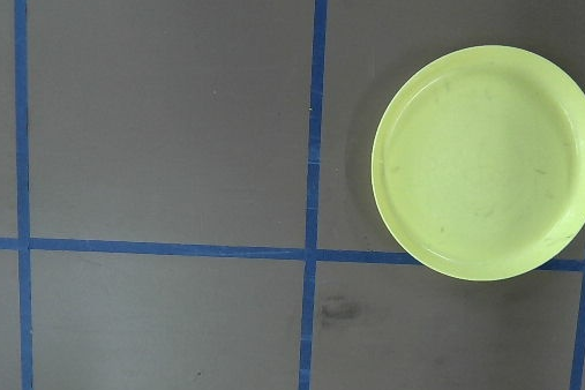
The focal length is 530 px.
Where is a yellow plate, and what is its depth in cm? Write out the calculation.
Pixel: (488, 151)
Opposite edges: (487, 46), (487, 279)
Apparent size = 279 − 46 = 233 px
Real size ≈ 18.5 cm
Distance = focal length × real size / apparent size = 530 × 18.5 / 233 = 42.1 cm
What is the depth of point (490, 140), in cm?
43.8
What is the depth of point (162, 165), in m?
0.446
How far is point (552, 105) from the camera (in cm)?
43.1
